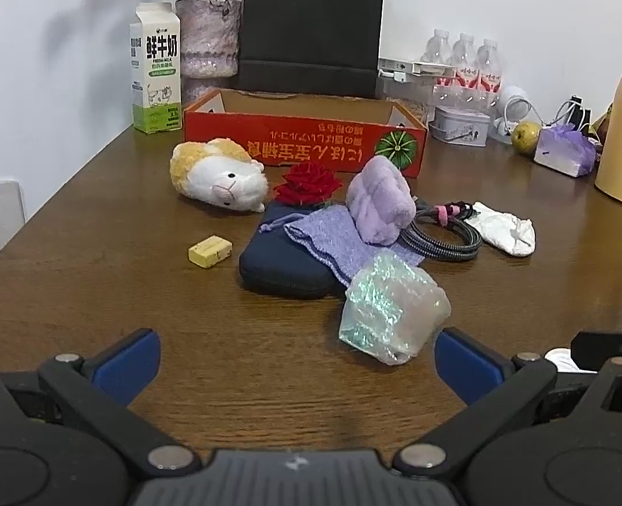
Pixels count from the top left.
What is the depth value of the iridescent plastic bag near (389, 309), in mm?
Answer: It's roughly 238 mm from the lens.
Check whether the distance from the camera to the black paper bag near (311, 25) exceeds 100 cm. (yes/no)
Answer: No
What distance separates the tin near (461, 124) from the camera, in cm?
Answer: Approximately 78.1 cm.
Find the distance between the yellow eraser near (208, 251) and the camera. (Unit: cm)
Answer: I'd say 33.6 cm.
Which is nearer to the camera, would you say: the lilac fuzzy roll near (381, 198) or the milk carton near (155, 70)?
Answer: The lilac fuzzy roll sits closer.
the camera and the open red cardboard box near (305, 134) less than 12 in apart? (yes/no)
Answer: No
